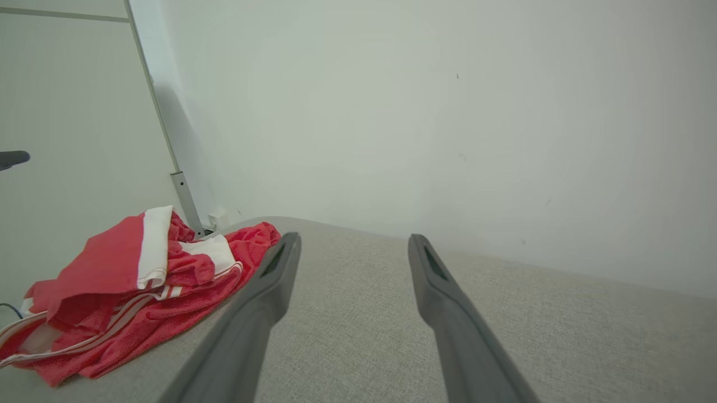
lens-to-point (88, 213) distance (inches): 26
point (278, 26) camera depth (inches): 27
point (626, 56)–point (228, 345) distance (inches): 23
